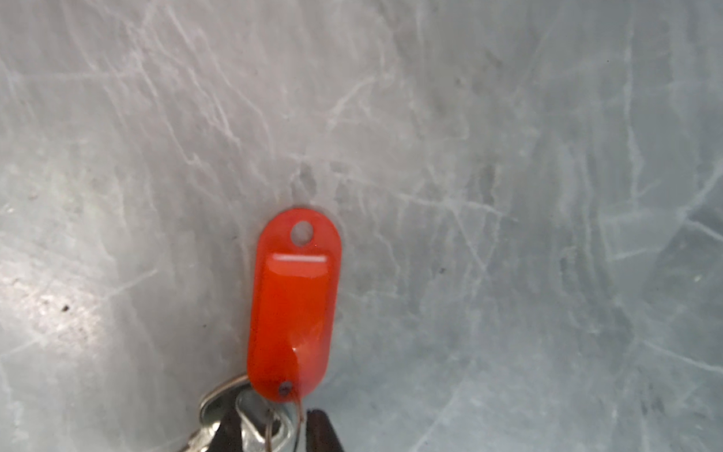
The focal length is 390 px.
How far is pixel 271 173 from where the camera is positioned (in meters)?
0.092

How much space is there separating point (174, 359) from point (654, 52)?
0.152 m

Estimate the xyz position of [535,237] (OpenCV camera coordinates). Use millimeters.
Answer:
(48, 3, 127)

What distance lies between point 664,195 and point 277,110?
0.123 metres

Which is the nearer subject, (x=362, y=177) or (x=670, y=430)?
(x=362, y=177)

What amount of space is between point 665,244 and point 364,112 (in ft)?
0.359

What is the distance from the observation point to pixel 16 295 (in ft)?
0.244

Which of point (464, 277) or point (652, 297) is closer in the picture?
point (464, 277)

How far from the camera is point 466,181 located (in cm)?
11.4

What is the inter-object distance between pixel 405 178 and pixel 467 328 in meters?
0.048

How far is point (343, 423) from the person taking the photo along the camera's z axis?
4.62 inches

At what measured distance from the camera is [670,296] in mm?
155

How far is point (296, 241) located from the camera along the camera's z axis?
3.79 inches

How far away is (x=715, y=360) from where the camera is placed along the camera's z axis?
17.1 cm

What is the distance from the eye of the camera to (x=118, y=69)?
0.073m

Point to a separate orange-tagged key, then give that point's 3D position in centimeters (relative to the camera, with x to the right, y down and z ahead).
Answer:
(293, 305), at (-1.8, 1.9, 9.8)

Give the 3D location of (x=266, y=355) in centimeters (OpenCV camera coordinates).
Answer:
(-2.5, 3.1, 9.9)

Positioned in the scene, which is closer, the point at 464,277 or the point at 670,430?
the point at 464,277
